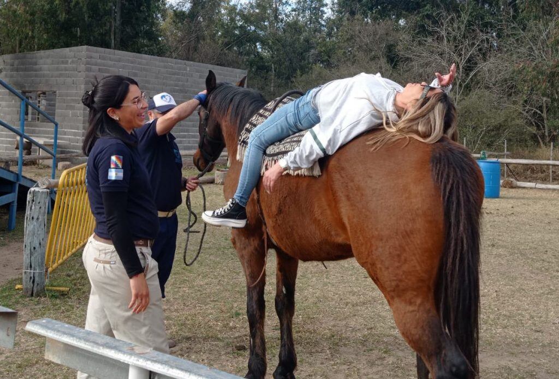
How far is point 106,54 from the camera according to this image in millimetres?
17828

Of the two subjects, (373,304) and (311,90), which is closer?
(311,90)

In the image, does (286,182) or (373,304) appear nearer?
(286,182)

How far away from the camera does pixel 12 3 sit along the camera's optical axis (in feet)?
69.1

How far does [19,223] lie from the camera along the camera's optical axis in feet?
29.1

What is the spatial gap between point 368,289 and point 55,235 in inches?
135

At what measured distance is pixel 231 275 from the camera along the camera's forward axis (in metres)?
6.39

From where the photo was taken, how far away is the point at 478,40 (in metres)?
24.6

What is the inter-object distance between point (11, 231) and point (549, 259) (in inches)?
316

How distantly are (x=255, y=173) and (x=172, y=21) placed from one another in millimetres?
36961

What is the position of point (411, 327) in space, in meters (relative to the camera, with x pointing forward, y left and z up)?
(2.25, -0.57, -0.59)

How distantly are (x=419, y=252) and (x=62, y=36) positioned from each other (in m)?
24.4

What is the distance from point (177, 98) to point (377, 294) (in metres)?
15.6

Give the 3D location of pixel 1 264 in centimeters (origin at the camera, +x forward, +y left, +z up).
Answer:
(647, 344, -92)

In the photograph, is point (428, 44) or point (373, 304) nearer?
point (373, 304)

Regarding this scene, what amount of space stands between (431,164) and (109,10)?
25062mm

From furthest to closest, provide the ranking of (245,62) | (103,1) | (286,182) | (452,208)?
(245,62) → (103,1) → (286,182) → (452,208)

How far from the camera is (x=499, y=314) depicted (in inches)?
198

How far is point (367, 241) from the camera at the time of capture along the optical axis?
241cm

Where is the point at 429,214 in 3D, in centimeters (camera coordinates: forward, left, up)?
(226, -65, -11)

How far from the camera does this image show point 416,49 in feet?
81.9

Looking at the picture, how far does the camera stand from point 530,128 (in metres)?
22.0

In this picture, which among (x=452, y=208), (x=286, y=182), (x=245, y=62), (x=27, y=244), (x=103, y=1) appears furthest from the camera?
(x=245, y=62)
